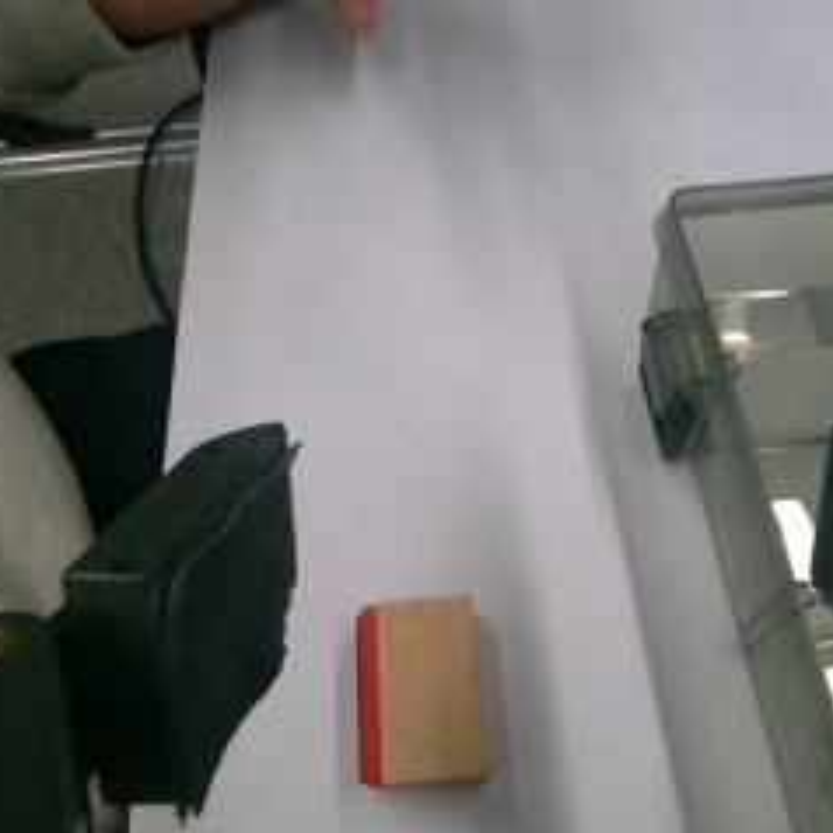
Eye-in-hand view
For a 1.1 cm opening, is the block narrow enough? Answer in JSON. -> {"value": false}
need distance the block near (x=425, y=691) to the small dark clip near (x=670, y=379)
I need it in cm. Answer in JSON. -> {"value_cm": 8.4}
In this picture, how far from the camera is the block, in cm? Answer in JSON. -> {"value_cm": 15.1}
